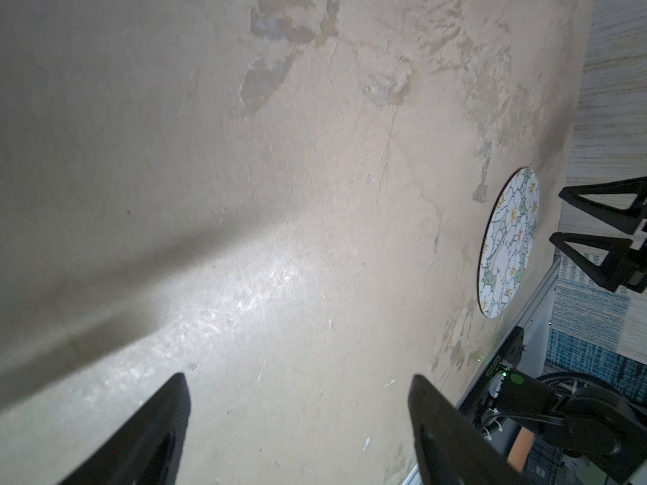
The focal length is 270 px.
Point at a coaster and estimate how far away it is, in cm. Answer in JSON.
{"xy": [508, 239], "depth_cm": 33.0}
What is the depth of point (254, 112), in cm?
11.6
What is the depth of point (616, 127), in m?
0.413
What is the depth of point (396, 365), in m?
0.228
